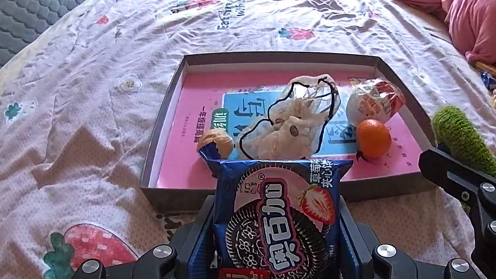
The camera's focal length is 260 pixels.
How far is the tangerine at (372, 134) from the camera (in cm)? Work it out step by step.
Real size ≈ 4.1 cm
Opposite edges: (369, 119), (377, 159)
Apparent size = √((377 - 369)² + (159 - 119)²) = 41 px
Depth = focal length · real size / apparent size = 260 · 4.1 / 41 = 26.0 cm
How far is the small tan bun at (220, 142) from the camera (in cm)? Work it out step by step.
Real size ≈ 3.3 cm
Opposite edges: (200, 136), (233, 147)
Apparent size = √((233 - 200)² + (147 - 136)²) = 35 px
Depth = focal length · real size / apparent size = 260 · 3.3 / 35 = 24.5 cm
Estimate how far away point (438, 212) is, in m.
0.217
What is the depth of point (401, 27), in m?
0.567
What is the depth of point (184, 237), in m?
0.085
